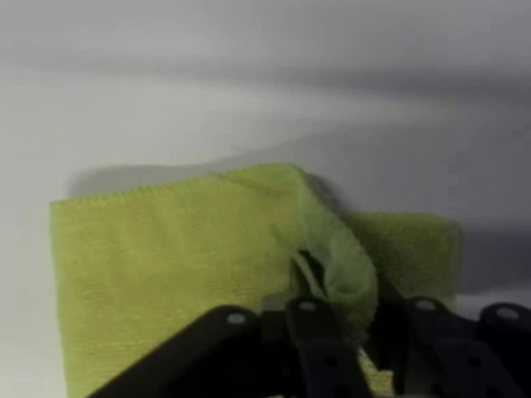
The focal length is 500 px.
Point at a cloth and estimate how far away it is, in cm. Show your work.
Pixel: (177, 249)
Endpoints: (57, 304), (460, 233)
Span in the image = sqrt((460 - 57)^2 + (304 - 233)^2) = 409 px
Physical span ≈ 14.3 cm
Distance from the camera = focal length * physical span / span in the image = 500 * 14.3 / 409 = 17.5 cm
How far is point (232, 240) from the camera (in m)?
0.176
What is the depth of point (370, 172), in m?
0.168
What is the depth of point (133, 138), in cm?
18.5
